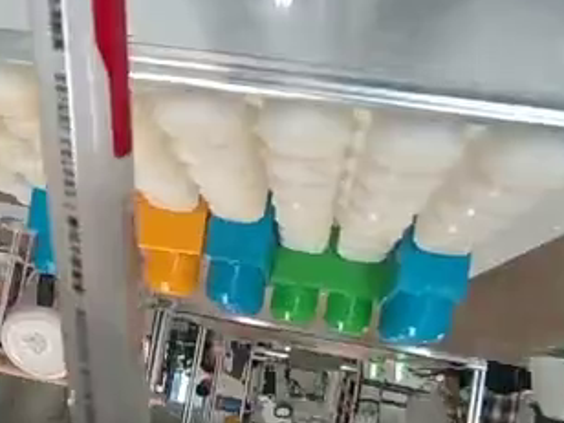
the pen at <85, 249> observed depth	10.1 cm
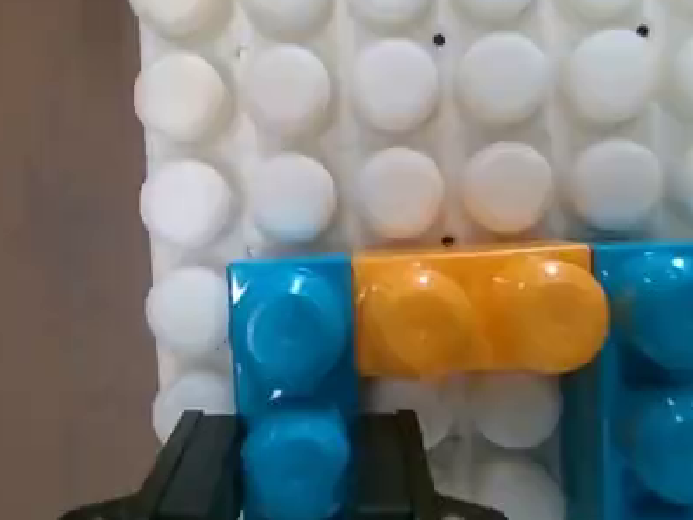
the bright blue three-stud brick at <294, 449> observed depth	13.0 cm
